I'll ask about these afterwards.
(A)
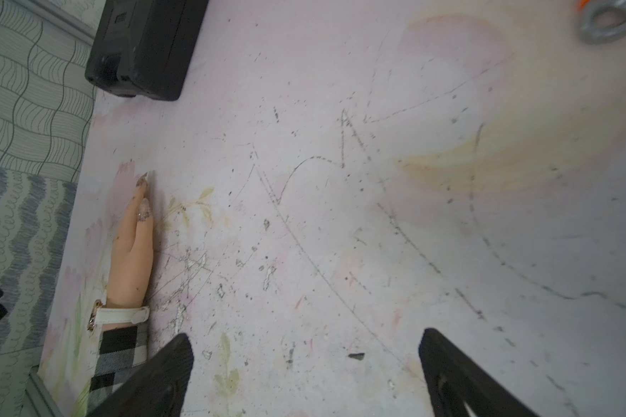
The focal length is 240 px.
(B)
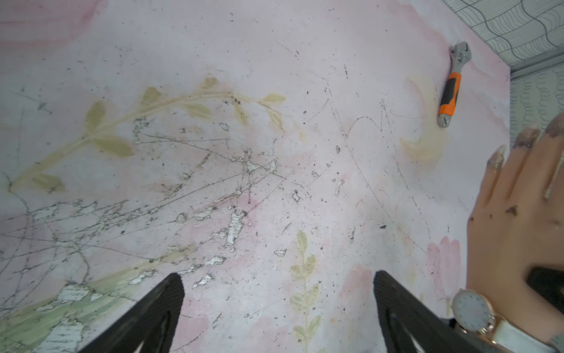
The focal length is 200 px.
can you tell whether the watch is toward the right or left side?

right

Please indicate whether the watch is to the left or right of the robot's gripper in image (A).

left

